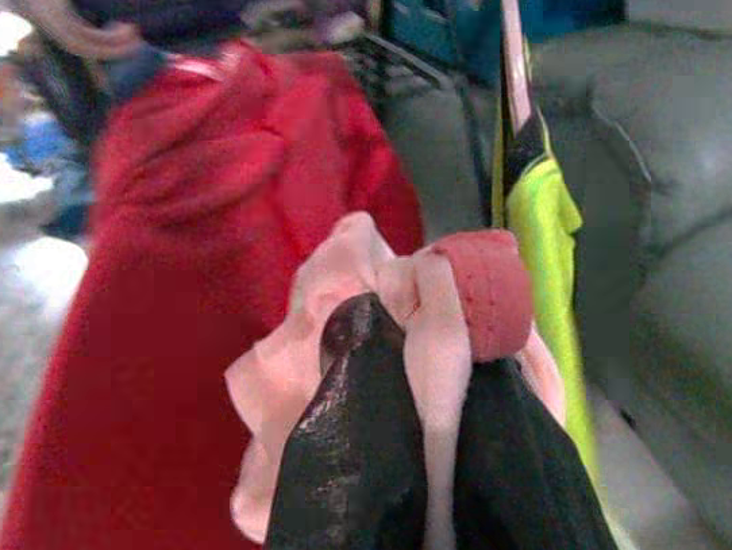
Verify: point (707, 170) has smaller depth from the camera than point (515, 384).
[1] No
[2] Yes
1
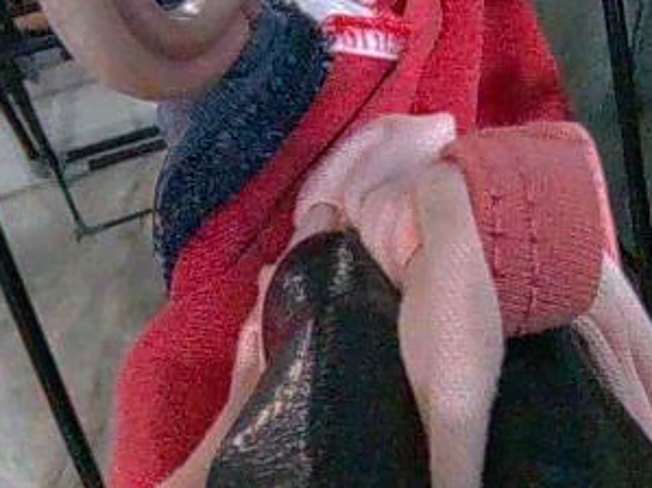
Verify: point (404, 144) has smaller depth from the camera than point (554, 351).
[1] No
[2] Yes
1
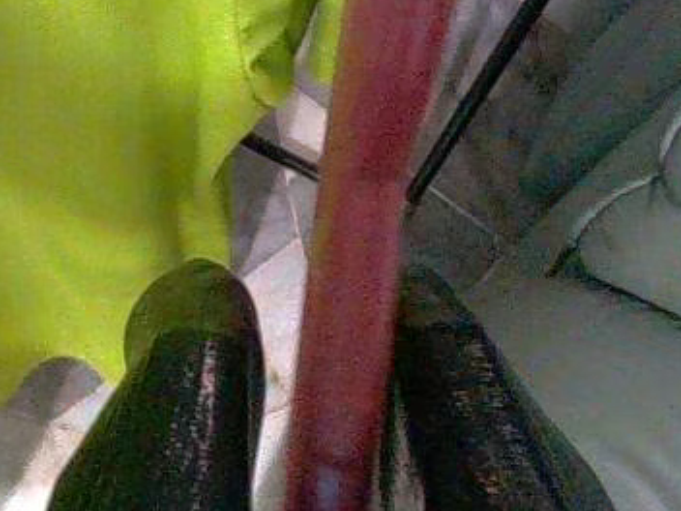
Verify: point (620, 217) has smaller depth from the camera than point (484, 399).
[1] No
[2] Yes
1
